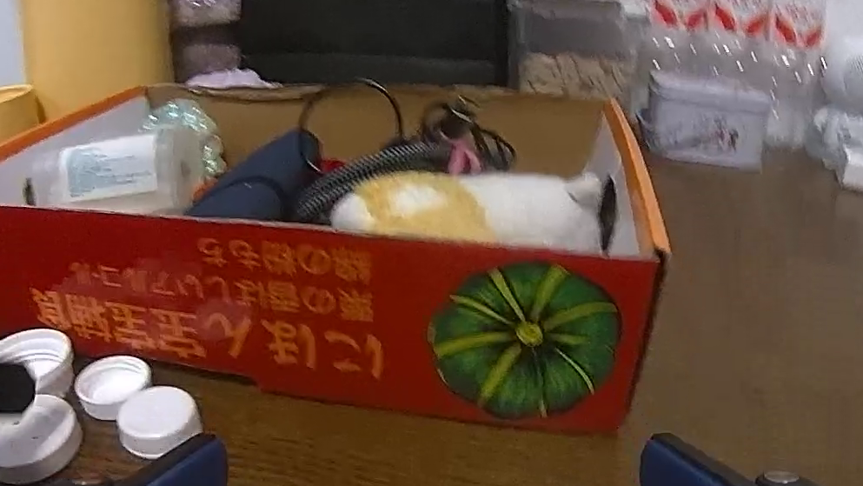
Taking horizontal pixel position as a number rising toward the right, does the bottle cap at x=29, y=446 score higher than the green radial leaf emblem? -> no
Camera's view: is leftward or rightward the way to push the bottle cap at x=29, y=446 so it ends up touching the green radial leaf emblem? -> rightward
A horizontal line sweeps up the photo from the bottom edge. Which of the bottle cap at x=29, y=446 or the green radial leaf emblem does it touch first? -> the bottle cap
